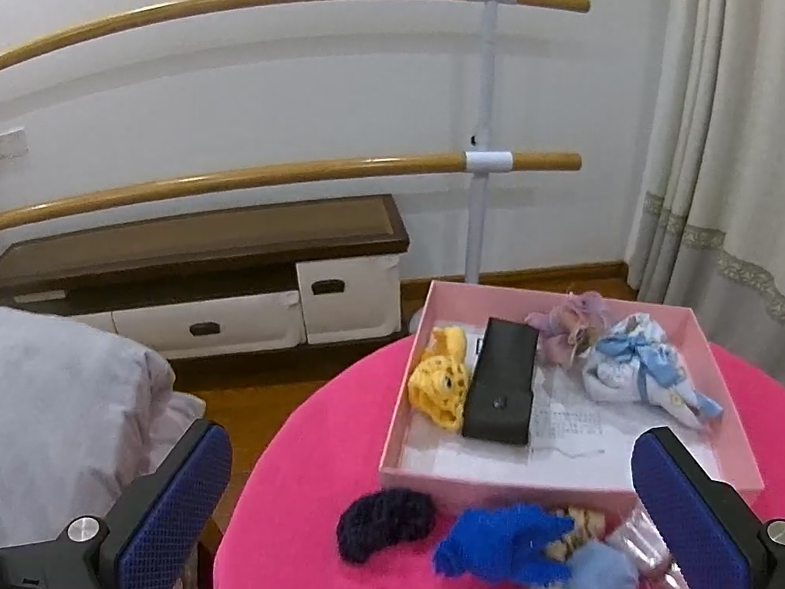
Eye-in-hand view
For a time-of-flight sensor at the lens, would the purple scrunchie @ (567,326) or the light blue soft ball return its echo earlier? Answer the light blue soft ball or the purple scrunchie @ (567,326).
the light blue soft ball
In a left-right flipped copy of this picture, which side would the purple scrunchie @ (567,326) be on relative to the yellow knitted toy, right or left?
left
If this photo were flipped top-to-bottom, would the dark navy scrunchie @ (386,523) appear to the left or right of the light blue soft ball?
left
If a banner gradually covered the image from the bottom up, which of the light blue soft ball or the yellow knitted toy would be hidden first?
the light blue soft ball
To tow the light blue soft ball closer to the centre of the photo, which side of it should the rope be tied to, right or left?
left
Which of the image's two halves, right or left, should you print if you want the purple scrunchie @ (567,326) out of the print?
left
